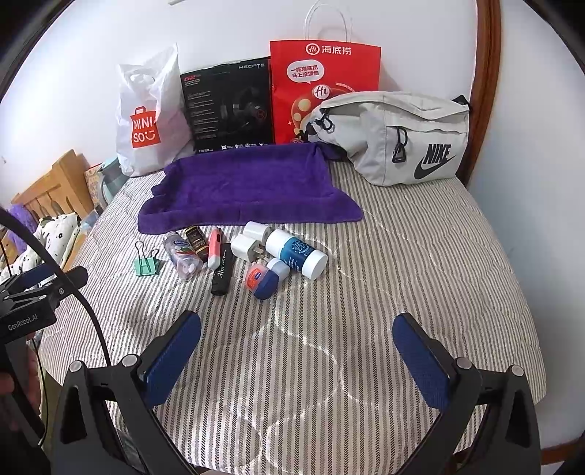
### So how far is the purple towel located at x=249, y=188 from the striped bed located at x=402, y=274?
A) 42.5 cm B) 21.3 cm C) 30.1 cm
C

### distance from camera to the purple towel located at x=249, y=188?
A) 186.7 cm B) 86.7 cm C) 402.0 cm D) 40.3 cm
D

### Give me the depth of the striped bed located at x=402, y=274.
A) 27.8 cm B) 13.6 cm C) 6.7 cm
A

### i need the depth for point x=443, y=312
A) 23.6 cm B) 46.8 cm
A

